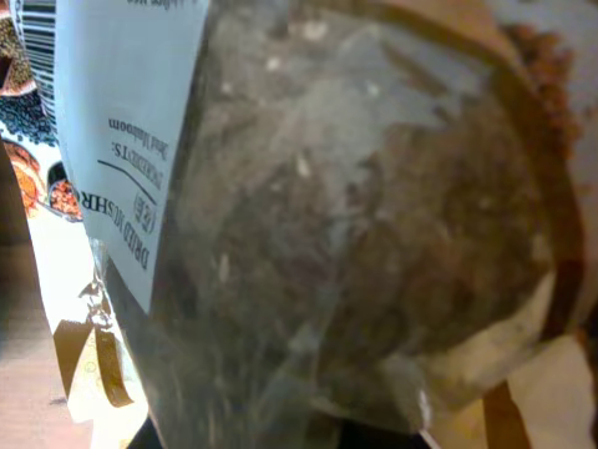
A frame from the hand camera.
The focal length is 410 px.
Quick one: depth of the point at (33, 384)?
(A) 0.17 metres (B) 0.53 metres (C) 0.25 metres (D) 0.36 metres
(A) 0.17 metres
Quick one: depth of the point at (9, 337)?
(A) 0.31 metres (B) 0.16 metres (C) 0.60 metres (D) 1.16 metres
(B) 0.16 metres
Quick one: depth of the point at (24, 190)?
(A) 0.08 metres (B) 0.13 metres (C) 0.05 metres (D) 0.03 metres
(B) 0.13 metres
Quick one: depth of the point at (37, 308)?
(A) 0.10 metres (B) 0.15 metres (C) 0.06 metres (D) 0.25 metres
(B) 0.15 metres
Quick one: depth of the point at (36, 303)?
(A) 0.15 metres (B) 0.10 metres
(A) 0.15 metres
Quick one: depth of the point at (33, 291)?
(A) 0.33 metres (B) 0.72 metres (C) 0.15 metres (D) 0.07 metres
(C) 0.15 metres
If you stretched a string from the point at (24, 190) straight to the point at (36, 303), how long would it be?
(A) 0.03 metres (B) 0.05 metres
(B) 0.05 metres
